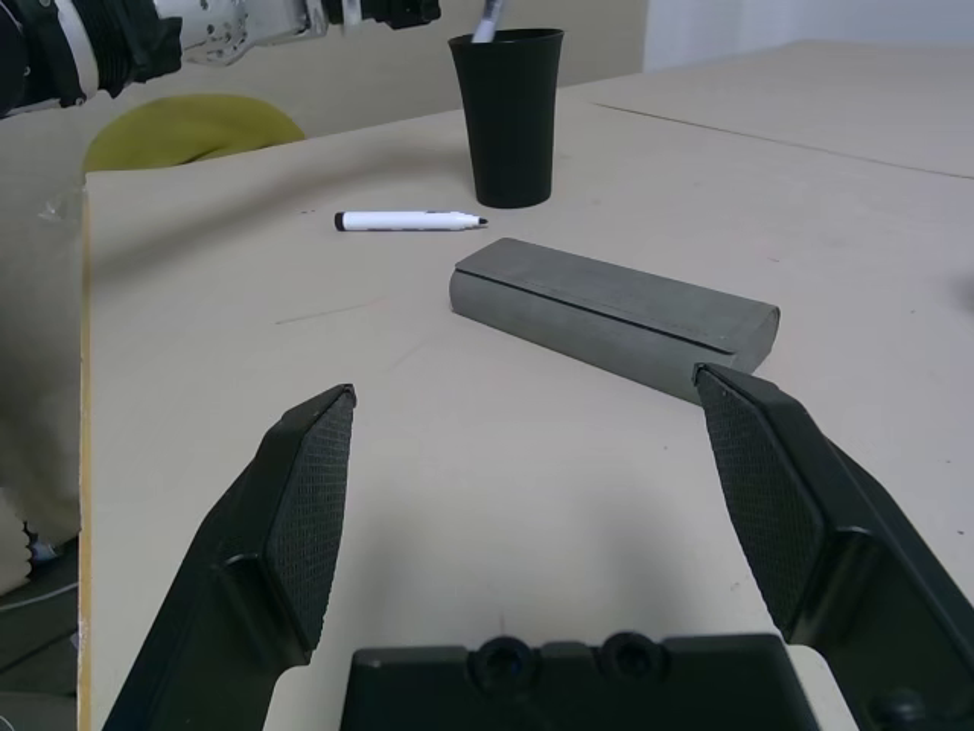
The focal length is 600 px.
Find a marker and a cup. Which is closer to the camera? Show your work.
Marker: pixel (350, 220), depth ≈ 43.3 cm
Cup: pixel (509, 75), depth ≈ 38.4 cm
Comparison: 38.4 < 43.3
Closer to the camera: cup
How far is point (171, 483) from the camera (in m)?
0.225
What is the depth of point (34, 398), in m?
0.929
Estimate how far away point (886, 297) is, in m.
0.325
